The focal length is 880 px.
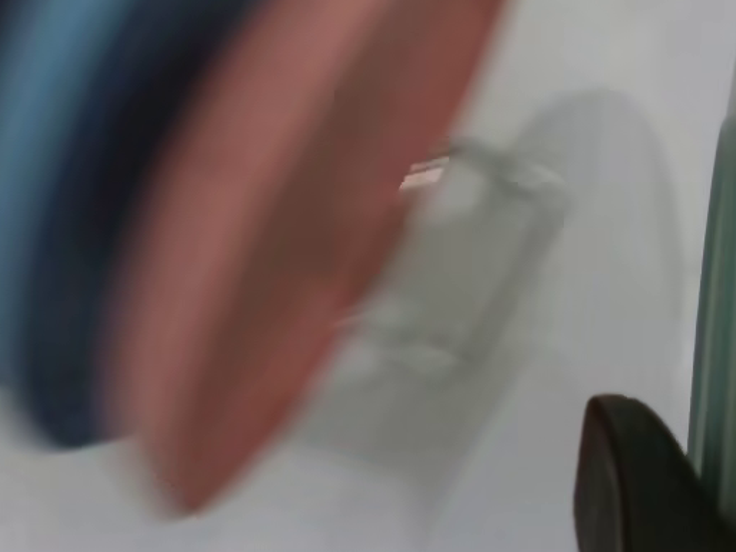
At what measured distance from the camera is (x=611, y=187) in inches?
11.79

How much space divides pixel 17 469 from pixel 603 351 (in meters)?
0.216

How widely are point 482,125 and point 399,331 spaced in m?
0.079

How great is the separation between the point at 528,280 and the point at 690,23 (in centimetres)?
10.1

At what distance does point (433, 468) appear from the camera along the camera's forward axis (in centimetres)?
30.7

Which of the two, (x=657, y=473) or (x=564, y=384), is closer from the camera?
(x=657, y=473)

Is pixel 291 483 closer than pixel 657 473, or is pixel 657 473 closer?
pixel 657 473

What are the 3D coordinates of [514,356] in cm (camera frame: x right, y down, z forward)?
(5.0, 2.8, 30.3)

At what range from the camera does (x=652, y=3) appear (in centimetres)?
29.9

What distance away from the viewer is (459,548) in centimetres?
30.6

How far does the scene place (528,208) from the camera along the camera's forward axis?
12.03 inches

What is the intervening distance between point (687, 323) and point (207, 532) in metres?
0.182

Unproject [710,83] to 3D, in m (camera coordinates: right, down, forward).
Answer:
(0.113, -0.064, 0.296)

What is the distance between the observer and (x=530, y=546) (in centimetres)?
30.3

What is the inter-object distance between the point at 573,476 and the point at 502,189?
10.0cm

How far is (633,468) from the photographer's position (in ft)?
0.349

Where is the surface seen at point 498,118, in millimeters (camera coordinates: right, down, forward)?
(46, -55, 309)

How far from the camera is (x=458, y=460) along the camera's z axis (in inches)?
12.05

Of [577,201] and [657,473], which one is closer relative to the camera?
[657,473]

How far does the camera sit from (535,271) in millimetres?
304

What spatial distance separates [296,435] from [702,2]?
0.203m
